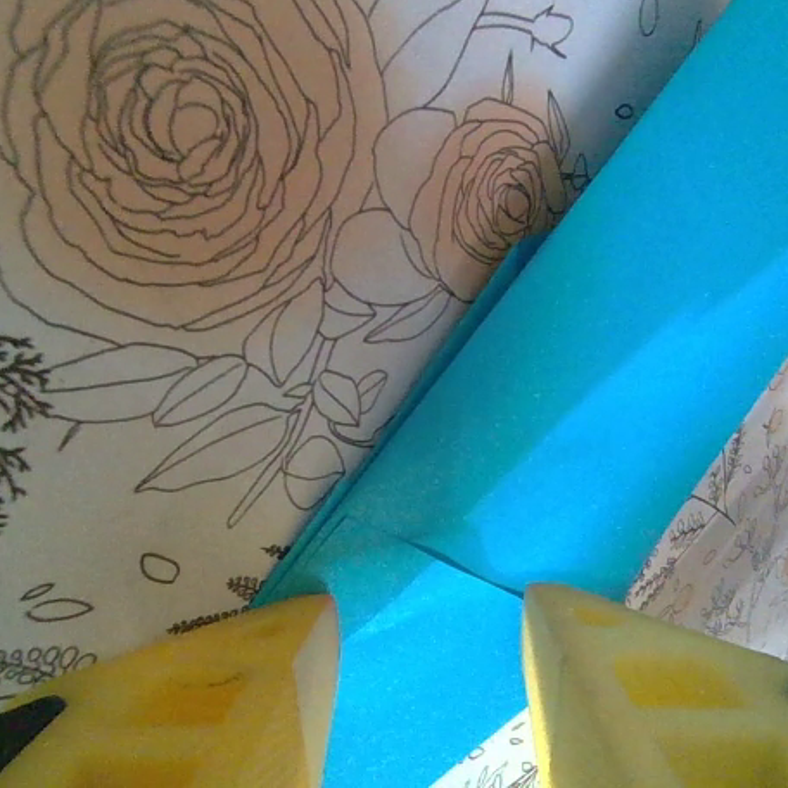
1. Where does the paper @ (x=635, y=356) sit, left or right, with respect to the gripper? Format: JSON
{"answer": "right"}
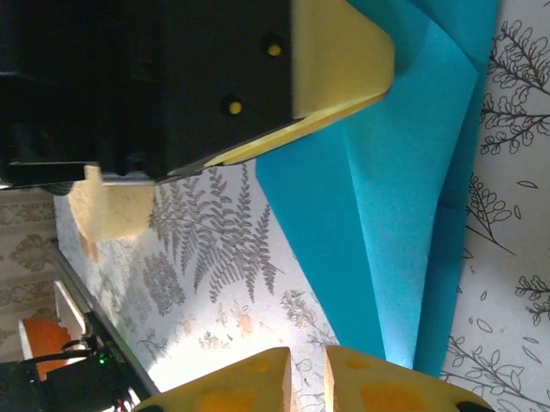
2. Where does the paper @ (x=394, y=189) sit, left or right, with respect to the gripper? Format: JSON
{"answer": "right"}
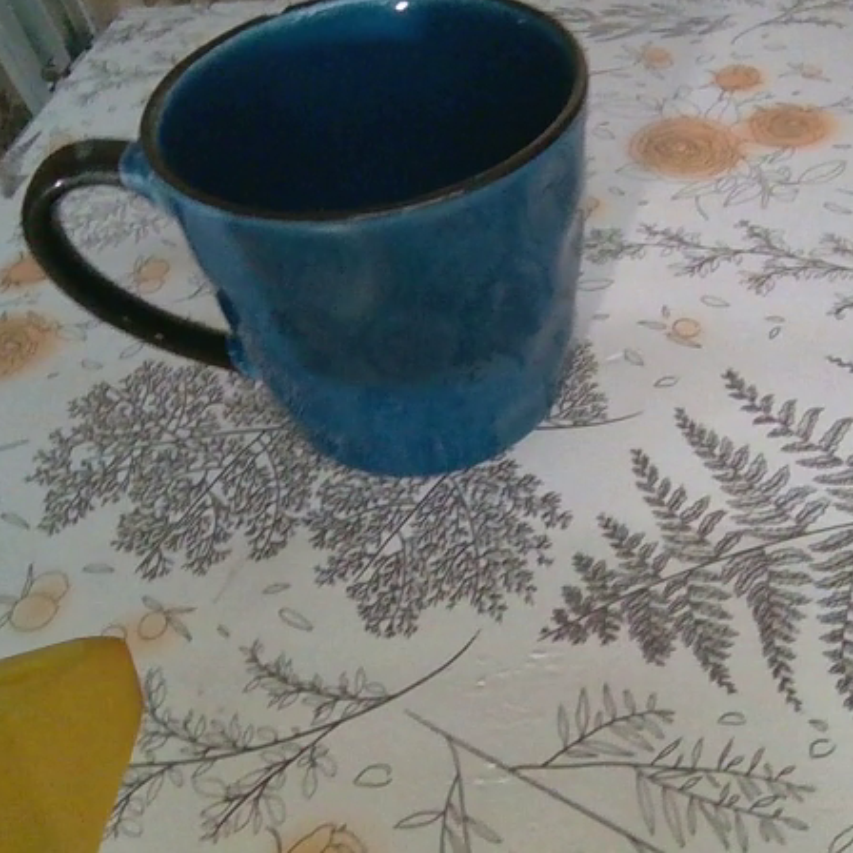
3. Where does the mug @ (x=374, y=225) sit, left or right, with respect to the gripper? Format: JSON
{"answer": "left"}
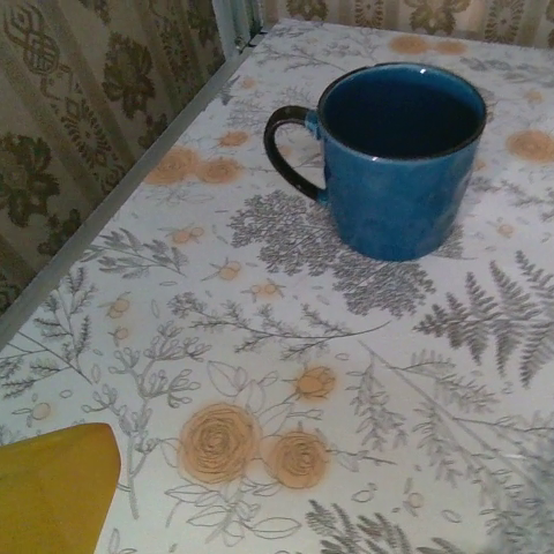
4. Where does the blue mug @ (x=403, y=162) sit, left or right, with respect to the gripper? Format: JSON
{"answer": "right"}
